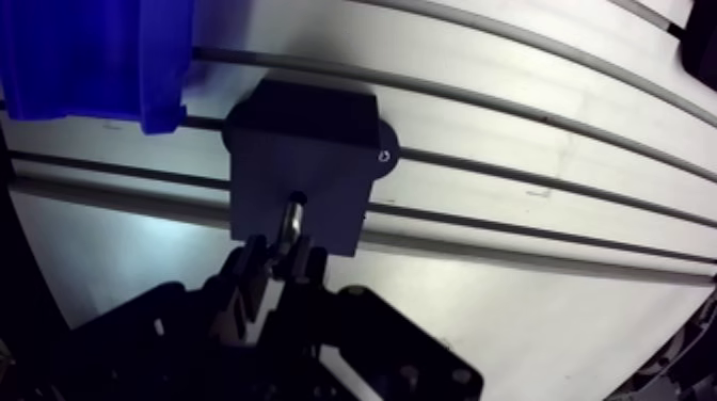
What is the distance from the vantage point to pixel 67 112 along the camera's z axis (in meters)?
0.214

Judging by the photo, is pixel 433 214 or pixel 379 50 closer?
pixel 379 50

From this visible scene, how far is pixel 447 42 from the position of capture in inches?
9.00

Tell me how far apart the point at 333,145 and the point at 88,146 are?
0.705 ft

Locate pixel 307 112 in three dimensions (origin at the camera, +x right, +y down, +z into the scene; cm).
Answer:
(-2.5, -5.4, 21.6)

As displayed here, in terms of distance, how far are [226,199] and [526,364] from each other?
382mm

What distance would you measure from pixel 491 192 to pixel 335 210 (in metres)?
0.137

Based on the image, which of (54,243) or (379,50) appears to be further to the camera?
(54,243)

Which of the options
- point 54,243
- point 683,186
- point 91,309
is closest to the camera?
point 683,186

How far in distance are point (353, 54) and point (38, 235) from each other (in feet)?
1.114

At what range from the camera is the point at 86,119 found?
10.12 inches

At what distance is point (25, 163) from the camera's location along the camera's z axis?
0.278m

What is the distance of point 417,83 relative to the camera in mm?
253

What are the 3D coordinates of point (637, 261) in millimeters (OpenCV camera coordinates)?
(293, 52, 347)

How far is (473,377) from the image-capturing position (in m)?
0.092

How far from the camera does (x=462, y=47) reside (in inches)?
9.06

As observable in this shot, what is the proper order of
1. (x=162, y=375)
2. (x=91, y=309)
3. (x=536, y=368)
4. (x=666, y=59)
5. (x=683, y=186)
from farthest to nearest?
(x=536, y=368)
(x=91, y=309)
(x=683, y=186)
(x=666, y=59)
(x=162, y=375)

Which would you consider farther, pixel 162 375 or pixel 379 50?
pixel 379 50

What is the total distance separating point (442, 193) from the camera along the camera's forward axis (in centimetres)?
29.8

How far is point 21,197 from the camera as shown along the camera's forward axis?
28.4cm

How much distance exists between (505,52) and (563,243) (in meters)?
0.187

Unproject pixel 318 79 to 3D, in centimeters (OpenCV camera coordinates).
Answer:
(-2.2, -8.2, 24.5)

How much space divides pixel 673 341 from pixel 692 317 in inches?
1.89
